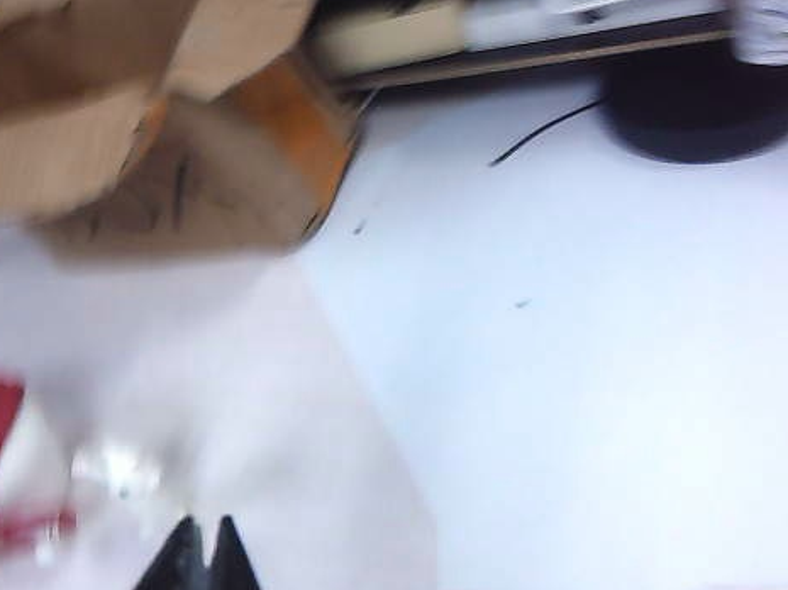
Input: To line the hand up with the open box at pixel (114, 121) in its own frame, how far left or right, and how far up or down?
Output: 7.2 centimetres left; 5.8 centimetres down
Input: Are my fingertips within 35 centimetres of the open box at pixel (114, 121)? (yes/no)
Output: Yes
